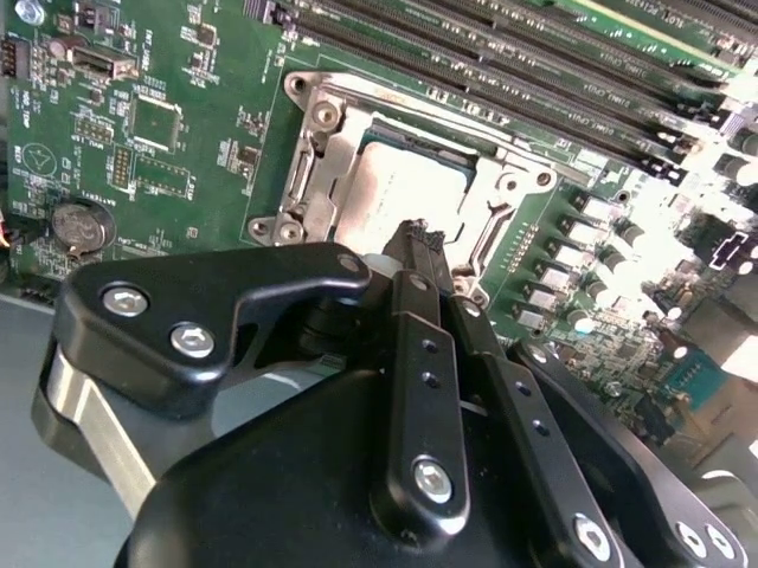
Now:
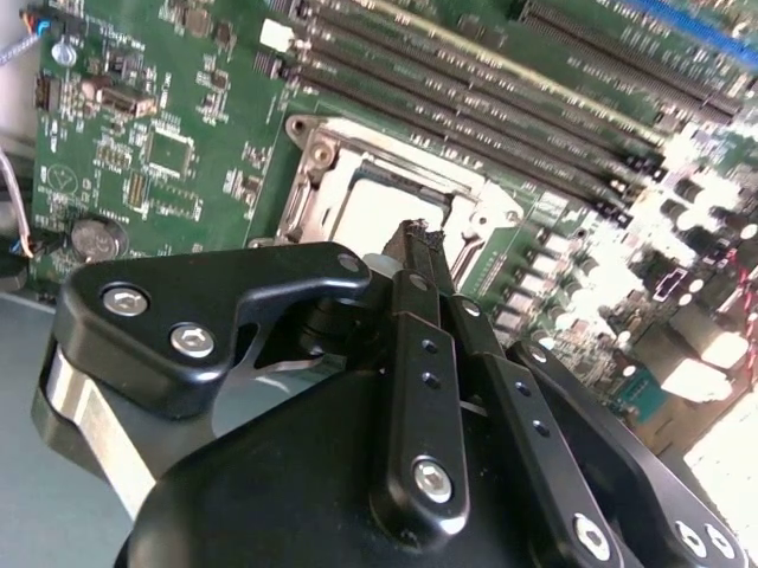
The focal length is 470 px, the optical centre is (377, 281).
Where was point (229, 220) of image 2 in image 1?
[225, 198]
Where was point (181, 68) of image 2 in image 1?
[163, 22]
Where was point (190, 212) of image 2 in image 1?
[182, 190]
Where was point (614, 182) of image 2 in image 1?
[662, 134]
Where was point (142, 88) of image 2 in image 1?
[121, 47]
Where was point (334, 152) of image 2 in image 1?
[340, 111]
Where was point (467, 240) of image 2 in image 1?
[493, 210]
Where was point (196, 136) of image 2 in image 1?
[183, 102]
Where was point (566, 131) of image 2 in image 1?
[606, 76]
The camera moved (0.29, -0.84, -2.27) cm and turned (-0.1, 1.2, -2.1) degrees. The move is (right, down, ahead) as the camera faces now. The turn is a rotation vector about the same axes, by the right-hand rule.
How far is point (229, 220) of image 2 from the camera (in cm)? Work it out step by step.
In image 1: (225, 198)
Lens distortion: small
Corrected for the turn = (225, 198) rotated by (0.1, -1.2, 2.1) degrees = (217, 191)
Parallax in y = 191 - 220 = -29 px
Pixels from centre = 191 - 281 = -90 px
Depth = (focal length * move down - pixels from centre * move ahead) / parallax = (470 * (-0.84) - (-90) * (-2.27)) / (-29) = (-394.8 - 204.3) / (-29) = -599.1 / (-29) = 20.7 cm
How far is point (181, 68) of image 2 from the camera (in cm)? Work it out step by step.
In image 1: (163, 22)
Lens distortion: small
Corrected for the turn = (163, 22) rotated by (0.1, -1.2, 2.1) degrees = (161, 10)
Parallax in y = 10 - 68 = -58 px
Pixels from centre = 10 - 281 = -271 px
Depth = (focal length * move down - pixels from centre * move ahead) / parallax = (470 * (-0.84) - (-271) * (-2.27)) / (-58) = (-394.8 - 615.17) / (-58) = -1009.97 / (-58) = 17.4 cm
